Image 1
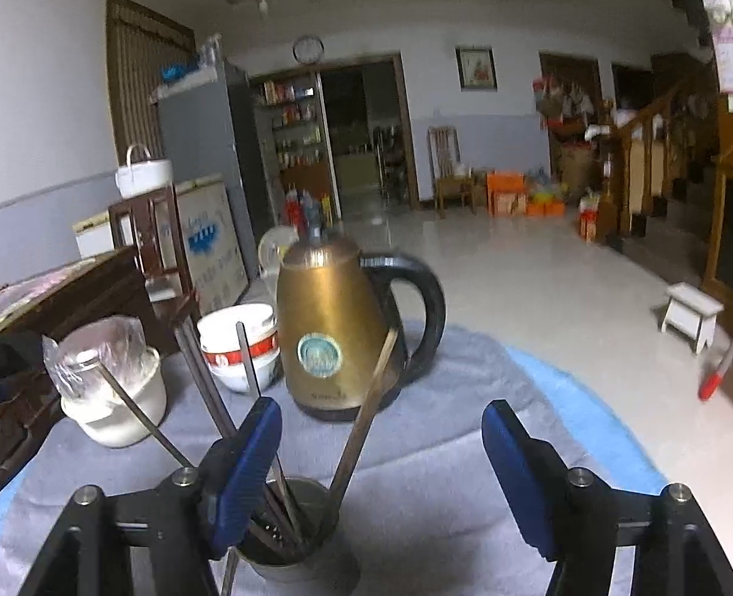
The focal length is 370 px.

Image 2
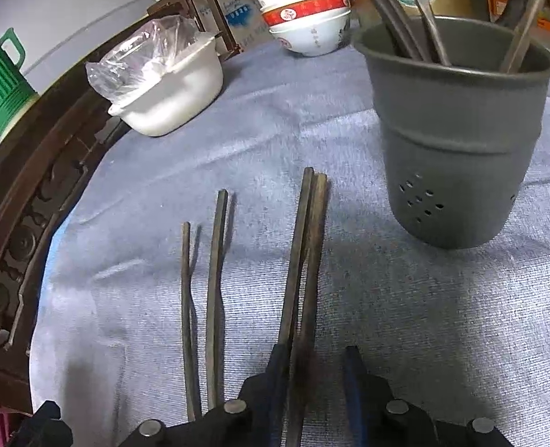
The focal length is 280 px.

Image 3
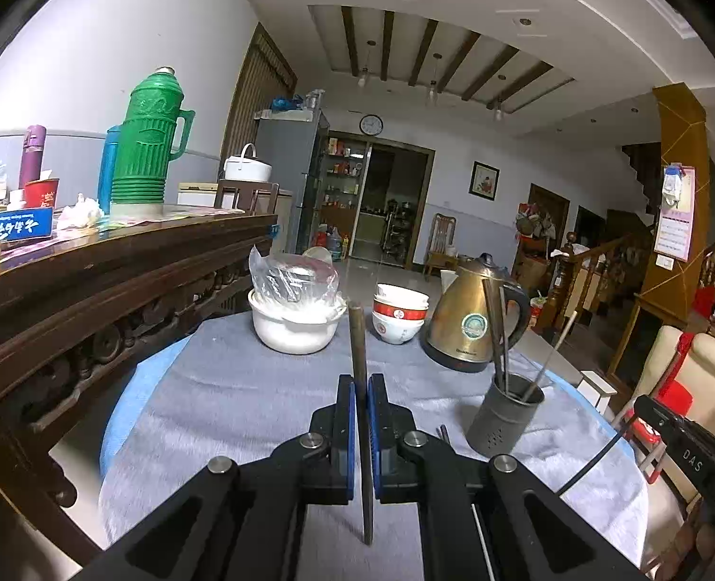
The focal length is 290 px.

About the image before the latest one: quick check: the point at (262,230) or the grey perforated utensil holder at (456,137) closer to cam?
the grey perforated utensil holder at (456,137)
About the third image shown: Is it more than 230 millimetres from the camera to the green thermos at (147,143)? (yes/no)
yes
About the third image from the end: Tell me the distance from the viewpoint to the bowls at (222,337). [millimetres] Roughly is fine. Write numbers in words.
four hundred seventy-two millimetres
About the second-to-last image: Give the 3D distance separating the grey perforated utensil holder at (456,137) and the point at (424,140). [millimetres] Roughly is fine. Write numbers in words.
twelve millimetres
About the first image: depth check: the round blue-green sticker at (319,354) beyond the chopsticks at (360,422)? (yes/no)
yes
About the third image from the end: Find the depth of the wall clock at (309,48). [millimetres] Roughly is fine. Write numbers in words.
three thousand seven hundred twenty-one millimetres
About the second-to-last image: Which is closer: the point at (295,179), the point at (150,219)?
the point at (295,179)
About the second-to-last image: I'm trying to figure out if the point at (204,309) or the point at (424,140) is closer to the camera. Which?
the point at (424,140)
